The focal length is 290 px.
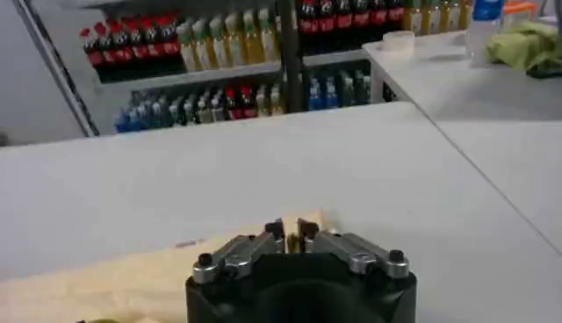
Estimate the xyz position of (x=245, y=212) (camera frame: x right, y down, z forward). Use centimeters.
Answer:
(-5.0, 5.8, 37.0)

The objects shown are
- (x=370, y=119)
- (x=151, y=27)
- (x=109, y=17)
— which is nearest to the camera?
(x=370, y=119)

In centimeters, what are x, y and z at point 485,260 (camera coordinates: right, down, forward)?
(18.9, 8.7, 27.1)

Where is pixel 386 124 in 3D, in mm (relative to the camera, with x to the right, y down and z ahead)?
(184, -78, 522)

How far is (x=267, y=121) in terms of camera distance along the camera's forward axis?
0.594 meters

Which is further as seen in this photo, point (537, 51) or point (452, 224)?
point (537, 51)

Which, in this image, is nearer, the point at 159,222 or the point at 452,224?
the point at 452,224

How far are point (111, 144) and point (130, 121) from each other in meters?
0.934

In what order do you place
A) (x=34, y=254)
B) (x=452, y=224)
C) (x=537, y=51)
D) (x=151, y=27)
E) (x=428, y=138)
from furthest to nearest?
(x=151, y=27) > (x=537, y=51) > (x=428, y=138) > (x=34, y=254) > (x=452, y=224)

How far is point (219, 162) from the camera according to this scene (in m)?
0.483

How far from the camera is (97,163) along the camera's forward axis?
1.763 ft

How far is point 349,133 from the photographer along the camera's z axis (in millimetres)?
509

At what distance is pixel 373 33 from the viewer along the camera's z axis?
123.3cm

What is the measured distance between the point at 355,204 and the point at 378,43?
895 mm

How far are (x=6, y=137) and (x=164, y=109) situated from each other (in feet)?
5.709

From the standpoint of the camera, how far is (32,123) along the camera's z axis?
7.046 feet

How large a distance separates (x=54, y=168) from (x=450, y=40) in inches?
45.20

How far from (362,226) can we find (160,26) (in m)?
1.295

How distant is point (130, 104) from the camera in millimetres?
1540

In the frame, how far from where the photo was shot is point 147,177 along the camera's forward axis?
47.2 centimetres

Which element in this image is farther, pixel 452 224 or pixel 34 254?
pixel 34 254

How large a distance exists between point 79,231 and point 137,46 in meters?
1.141

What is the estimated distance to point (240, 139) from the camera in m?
0.540
